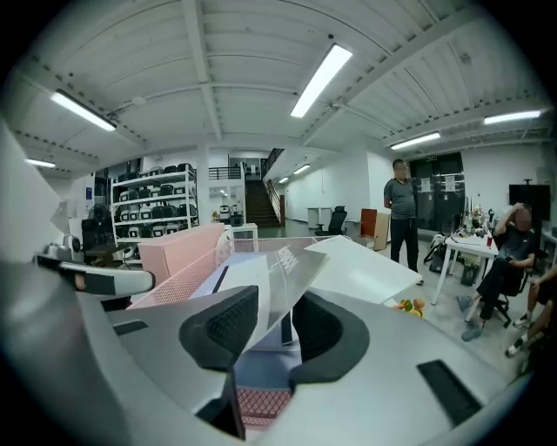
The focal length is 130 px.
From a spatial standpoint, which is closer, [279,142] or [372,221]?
[372,221]

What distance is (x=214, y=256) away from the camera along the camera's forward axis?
26.4 centimetres

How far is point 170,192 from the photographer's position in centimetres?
216.6

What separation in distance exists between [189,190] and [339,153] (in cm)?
388.1

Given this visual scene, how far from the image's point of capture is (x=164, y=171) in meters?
2.121

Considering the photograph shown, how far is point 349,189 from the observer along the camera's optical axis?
316.3cm

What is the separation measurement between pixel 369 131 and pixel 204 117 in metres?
3.600

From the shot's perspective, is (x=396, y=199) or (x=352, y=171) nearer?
(x=396, y=199)

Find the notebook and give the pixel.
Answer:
(287, 269)

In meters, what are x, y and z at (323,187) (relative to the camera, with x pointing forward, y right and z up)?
(4.086, 1.492, 1.076)

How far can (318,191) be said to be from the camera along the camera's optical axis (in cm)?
429.7

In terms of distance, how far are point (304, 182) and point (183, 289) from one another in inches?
207.40

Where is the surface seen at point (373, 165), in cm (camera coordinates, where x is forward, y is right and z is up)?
(260.2, 231.1, 133.7)

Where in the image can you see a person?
[402,213]

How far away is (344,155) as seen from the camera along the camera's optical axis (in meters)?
3.153

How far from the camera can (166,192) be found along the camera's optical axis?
7.049ft

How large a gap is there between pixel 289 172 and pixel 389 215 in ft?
12.315

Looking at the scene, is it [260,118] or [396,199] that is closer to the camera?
[396,199]

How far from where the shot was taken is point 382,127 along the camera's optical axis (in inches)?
82.77
